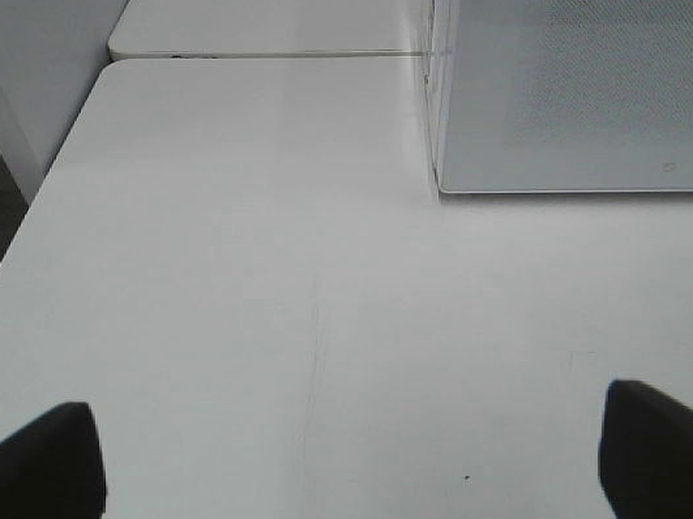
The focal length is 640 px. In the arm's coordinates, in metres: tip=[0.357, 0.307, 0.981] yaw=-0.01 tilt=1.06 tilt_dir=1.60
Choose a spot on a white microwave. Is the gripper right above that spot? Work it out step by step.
White microwave: at (606, 101)
Where the gripper would land: below the image
Offset right in the image ~ 0.173 m
Offset up in the image ~ 0.348 m
Image right, in the arm's axes = (cos(yaw), sin(yaw)) = (cos(-0.01), sin(-0.01)) = (1.000, -0.010)
Image up, in the arm's axes = (-sin(yaw), cos(yaw)) = (0.010, 1.000)
Move = offset right * image right + offset up * image up = 0.173 * (1.000, -0.010) + 0.348 * (0.010, 1.000) = (0.176, 0.346) m
Goal = tip + move = (0.357, 0.307) + (0.176, 0.346) = (0.533, 0.653) m
Length of the move = sqrt(0.176**2 + 0.346**2) = 0.388 m
Lined up (within 0.02 m)? 0.388 >= 0.02, so no
